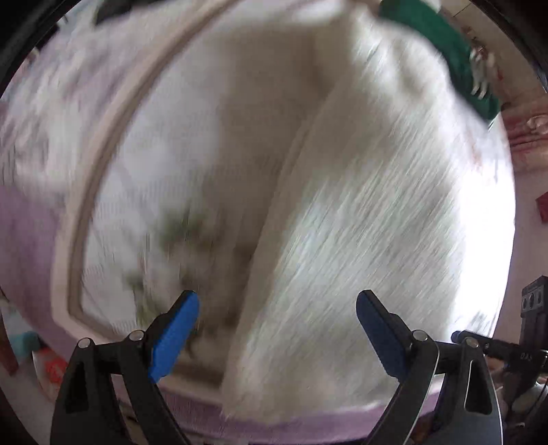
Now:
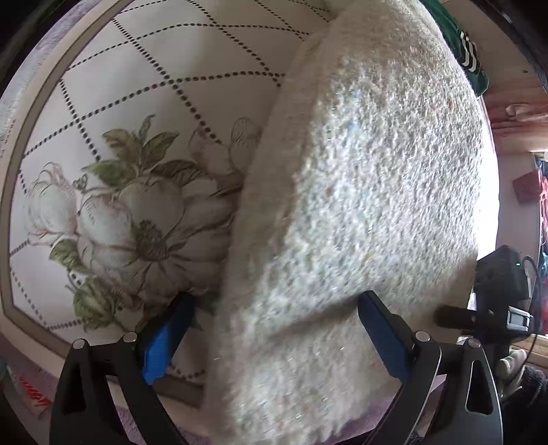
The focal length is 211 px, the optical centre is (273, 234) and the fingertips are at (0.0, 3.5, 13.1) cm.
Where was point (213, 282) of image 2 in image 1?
[237, 307]
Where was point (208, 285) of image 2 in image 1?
[233, 308]
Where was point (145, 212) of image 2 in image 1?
[191, 257]
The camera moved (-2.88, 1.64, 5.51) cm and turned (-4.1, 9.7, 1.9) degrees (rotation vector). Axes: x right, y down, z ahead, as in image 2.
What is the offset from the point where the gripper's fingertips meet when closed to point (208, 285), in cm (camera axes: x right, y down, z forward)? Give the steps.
In image 1: (233, 308)
Lens distortion: too large to triangulate
Estimated depth: about 12.7 cm
Right of the camera: about -4.2 cm
Down from the camera: about 3.2 cm
Offset = (right, down, depth) - fingertips = (-4.2, 3.2, 12.7) - (0.0, 3.5, 13.1) = (-4.2, -0.3, -0.4) cm
Between the fingers? maybe
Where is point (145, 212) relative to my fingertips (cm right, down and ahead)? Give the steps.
In image 1: (191, 257)
Lens distortion: too large to triangulate
Estimated depth: about 11.4 cm
Right of the camera: about -8.0 cm
Down from the camera: about -1.4 cm
Offset = (right, down, depth) - fingertips = (-8.0, -1.4, 11.4) - (0.0, 3.5, 13.1) = (-8.0, -4.9, -1.7) cm
Between the fingers? no
